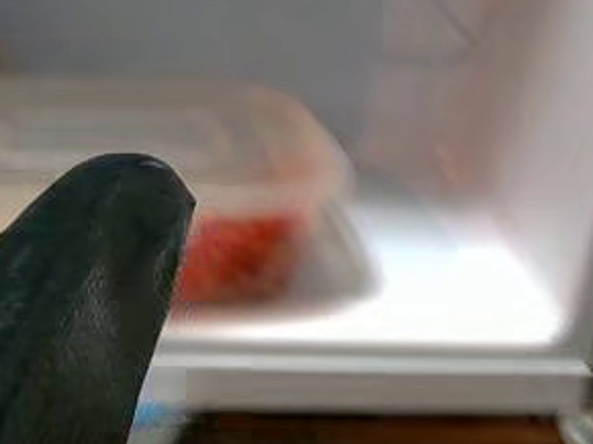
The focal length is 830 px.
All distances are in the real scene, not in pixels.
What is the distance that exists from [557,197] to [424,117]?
151 millimetres

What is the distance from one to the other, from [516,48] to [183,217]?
0.35 m

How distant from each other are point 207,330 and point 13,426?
27.5 centimetres

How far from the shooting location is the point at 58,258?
74mm

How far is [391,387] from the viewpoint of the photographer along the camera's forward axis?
341 mm

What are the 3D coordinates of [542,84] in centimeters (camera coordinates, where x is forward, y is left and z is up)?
(38.0, -11.9, 6.6)

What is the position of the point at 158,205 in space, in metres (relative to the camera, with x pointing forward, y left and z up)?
(0.095, 0.015, 0.002)

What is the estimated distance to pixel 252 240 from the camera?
13.44 inches

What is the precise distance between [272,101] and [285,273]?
10.5 centimetres

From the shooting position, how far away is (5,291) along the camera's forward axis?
0.231ft

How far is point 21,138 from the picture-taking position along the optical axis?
1.195ft

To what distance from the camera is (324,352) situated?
0.34 m

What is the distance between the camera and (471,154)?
0.47m

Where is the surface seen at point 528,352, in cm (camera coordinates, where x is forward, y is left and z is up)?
(34.3, -9.8, -5.5)

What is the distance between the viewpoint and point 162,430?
33.4 cm

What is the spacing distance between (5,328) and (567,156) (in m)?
0.32

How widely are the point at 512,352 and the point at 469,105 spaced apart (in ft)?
0.60

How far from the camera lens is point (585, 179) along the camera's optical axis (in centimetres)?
33.1
